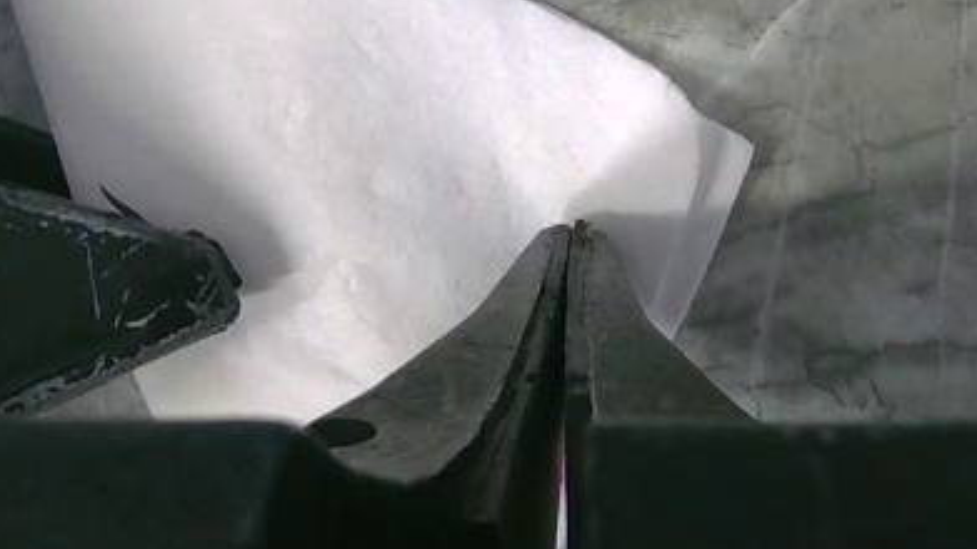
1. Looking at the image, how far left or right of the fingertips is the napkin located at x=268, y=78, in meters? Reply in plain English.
Roughly 0.048 m left for the napkin.
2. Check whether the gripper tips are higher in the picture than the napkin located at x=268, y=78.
No.
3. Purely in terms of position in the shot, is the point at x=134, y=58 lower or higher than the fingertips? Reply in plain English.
In the shot, the point at x=134, y=58 appears higher than the fingertips.
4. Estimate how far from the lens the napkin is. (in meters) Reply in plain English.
Depth: 0.155 m.
